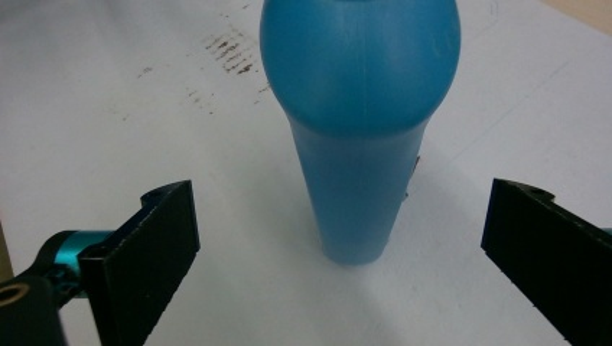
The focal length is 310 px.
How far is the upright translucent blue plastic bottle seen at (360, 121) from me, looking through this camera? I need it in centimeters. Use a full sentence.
In this image, the depth of the upright translucent blue plastic bottle seen at (360, 121) is roughly 7.3 cm.
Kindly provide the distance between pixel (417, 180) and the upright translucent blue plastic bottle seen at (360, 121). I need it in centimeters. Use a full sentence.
The straight-line distance between pixel (417, 180) and the upright translucent blue plastic bottle seen at (360, 121) is 17.4 cm.
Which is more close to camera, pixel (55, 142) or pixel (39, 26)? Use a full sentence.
Looking at pixel (55, 142) and pixel (39, 26), the camera sits closer to pixel (55, 142).
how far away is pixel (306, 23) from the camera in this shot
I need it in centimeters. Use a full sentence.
The distance between the lens and pixel (306, 23) is 6.8 cm.
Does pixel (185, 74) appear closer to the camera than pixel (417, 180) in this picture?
Nope
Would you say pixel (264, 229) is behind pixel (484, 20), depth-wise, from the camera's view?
Nope
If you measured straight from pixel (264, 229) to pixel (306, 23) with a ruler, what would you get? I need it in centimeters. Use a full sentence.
From pixel (264, 229) to pixel (306, 23) it is 17.6 cm.
